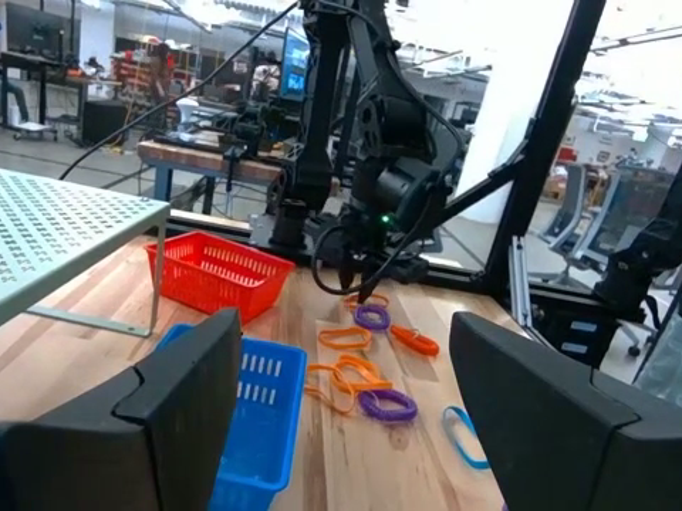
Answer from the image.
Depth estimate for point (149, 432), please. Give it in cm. approximately 5.5 centimetres
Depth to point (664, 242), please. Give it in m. approximately 0.798 metres
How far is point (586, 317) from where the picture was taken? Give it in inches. approximately 33.2 inches
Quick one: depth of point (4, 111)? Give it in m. approximately 3.344 metres
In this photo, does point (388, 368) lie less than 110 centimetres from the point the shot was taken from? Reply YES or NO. YES
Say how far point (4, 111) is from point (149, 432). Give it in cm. approximately 432.5 centimetres
